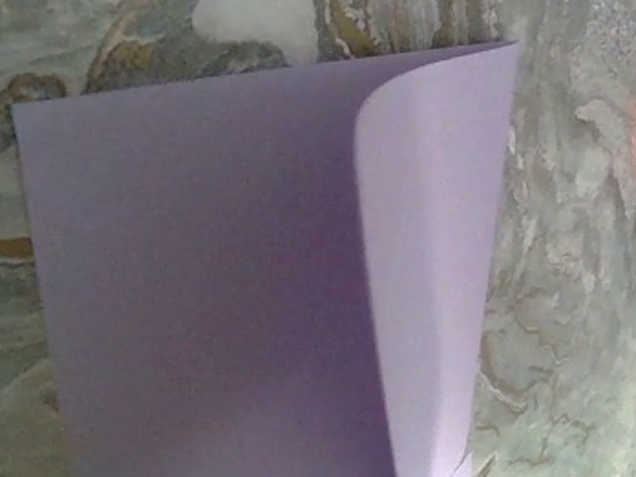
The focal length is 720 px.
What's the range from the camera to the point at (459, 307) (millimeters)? Estimated at 154 mm.
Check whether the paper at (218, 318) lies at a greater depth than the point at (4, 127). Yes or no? Yes
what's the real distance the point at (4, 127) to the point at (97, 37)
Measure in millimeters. Around 13 mm, point to point.
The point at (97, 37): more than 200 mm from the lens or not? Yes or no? No
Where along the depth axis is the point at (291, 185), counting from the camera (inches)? 4.0 in or so.
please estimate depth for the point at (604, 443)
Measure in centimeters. Depth: 30.3 cm.
